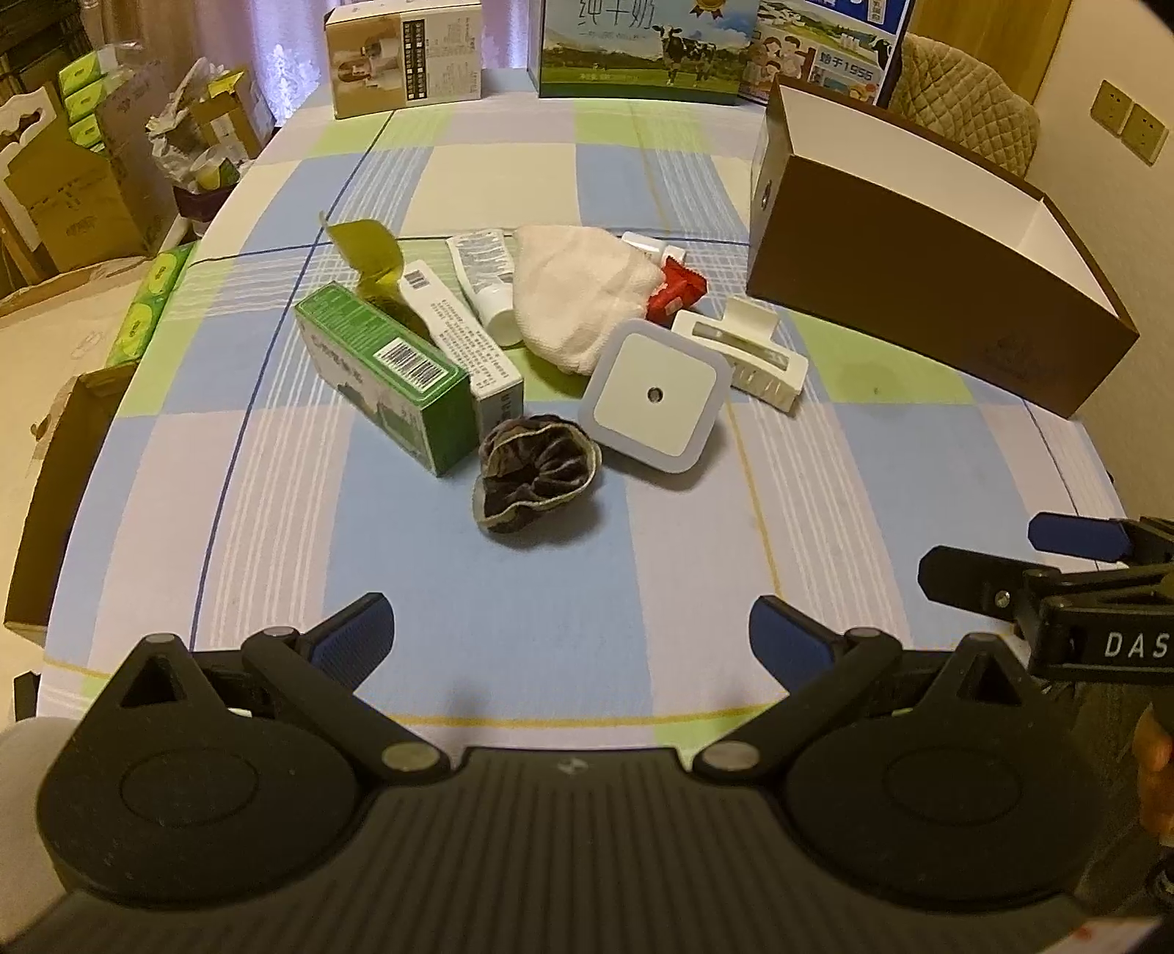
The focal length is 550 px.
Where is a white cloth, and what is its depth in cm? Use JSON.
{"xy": [579, 293], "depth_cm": 28.9}
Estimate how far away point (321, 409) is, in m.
0.30
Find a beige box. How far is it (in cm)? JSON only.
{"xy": [403, 58], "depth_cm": 48.1}
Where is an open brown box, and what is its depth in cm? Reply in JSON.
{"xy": [932, 271], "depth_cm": 30.8}
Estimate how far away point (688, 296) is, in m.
0.34
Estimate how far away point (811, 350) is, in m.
0.36
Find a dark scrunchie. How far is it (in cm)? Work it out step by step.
Position in the image: (531, 470)
Edge pixels: (502, 422), (552, 510)
Size in pixels = sqrt((552 - 502)**2 + (510 - 422)**2) = 101 px
Actual size ~ 4.5 cm
Depth = focal length * actual size / size in pixels = 550 * 4.5 / 101 = 24.5 cm
